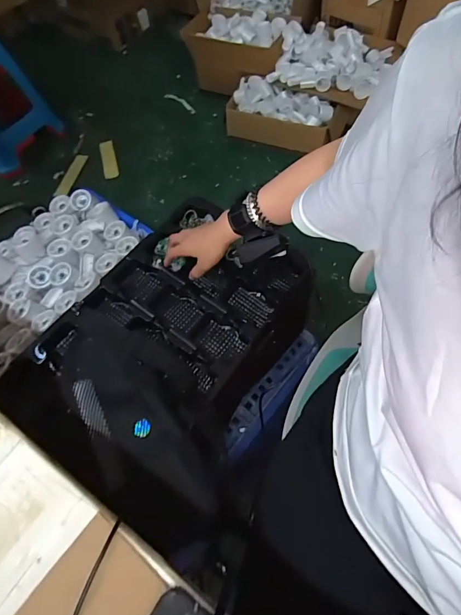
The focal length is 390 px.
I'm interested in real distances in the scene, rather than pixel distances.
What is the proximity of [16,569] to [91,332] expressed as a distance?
0.257 m

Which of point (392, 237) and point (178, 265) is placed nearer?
point (392, 237)

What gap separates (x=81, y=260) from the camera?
36.88 inches

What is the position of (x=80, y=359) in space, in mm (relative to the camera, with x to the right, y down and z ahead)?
(-192, 62, 529)

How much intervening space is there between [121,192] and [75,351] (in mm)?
1115

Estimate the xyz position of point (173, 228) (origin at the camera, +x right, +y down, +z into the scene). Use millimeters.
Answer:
(-106, -154, 719)

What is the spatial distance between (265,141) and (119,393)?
1.212 m

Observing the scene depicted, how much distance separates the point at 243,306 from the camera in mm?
648

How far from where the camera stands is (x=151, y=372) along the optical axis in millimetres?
558

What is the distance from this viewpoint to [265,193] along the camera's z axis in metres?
0.488

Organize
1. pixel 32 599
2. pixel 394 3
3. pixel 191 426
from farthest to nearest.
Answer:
pixel 394 3 > pixel 191 426 > pixel 32 599

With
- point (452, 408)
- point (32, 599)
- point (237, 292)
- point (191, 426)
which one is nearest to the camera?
point (452, 408)

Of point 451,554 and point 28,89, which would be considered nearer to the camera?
point 451,554

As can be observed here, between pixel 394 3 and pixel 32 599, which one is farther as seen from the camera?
pixel 394 3

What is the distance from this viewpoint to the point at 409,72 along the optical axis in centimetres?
17.7

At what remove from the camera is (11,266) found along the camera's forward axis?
0.969 meters

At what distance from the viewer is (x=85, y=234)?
960mm

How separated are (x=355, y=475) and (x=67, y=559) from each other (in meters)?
0.254

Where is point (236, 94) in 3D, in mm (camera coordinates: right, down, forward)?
(23, -845, 1423)

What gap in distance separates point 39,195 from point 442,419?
1.794 m

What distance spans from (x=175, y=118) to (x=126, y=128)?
22.7cm

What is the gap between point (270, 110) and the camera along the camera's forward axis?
1.409m

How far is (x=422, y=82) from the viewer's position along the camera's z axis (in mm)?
170
